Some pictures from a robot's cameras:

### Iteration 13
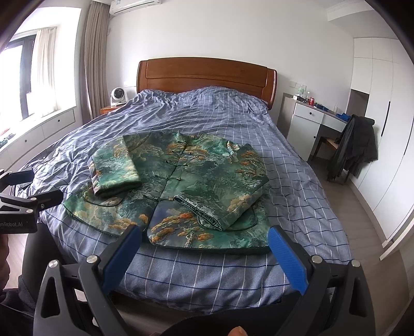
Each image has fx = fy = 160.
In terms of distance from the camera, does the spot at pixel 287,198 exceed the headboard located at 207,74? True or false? false
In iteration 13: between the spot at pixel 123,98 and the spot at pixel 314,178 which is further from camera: the spot at pixel 123,98
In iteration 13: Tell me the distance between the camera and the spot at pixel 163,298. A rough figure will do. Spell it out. two hundred forty-five millimetres

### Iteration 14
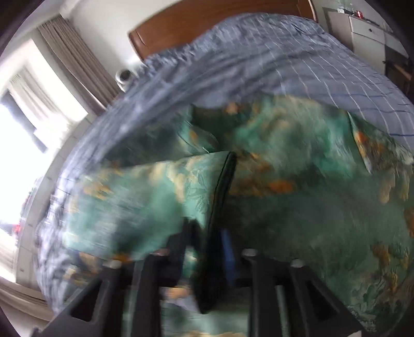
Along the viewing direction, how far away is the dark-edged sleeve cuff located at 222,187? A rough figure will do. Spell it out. one hundred eleven millimetres

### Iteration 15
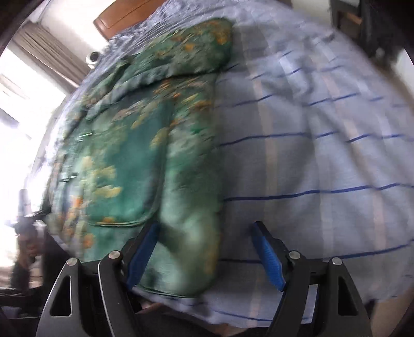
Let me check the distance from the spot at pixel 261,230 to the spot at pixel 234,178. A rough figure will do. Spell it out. forty-five millimetres

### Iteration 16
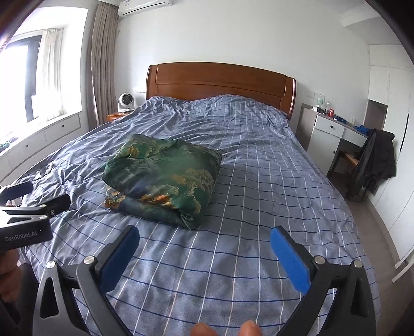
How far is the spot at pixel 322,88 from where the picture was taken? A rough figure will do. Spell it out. one thousand three hundred forty-eight millimetres
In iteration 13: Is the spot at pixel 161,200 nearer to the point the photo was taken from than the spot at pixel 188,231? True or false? false
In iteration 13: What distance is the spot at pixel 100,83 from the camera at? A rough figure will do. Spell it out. one thousand seven hundred seventy-nine millimetres
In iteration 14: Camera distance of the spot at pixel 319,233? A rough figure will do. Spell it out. one hundred millimetres
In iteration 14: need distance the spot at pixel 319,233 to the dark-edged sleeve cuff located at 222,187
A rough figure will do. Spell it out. ninety millimetres
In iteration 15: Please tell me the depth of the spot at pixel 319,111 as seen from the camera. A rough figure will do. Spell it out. one hundred thirteen millimetres
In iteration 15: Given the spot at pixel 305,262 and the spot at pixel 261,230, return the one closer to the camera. the spot at pixel 305,262
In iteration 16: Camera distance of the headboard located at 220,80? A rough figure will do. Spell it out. one thousand five hundred fifteen millimetres
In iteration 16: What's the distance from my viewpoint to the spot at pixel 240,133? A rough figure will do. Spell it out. nine hundred seventy-nine millimetres
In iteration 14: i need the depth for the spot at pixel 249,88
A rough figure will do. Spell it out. three hundred one millimetres
